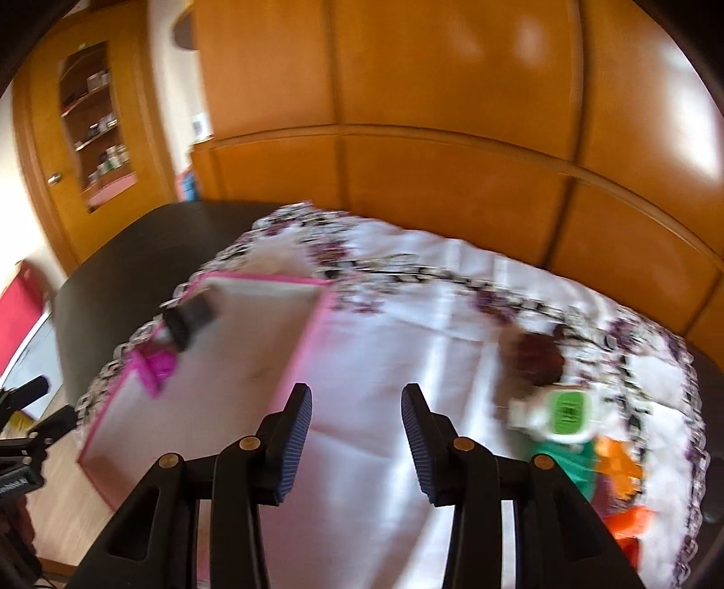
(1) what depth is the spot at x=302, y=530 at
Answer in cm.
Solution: 15.4 cm
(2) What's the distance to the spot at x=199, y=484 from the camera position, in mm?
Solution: 61 mm
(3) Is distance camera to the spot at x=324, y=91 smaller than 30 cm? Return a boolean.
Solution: False
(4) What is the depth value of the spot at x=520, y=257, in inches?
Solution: 15.9 in
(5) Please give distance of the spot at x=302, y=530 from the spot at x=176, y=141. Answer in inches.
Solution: 80.9 in
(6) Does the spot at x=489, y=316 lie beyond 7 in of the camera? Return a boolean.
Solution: True
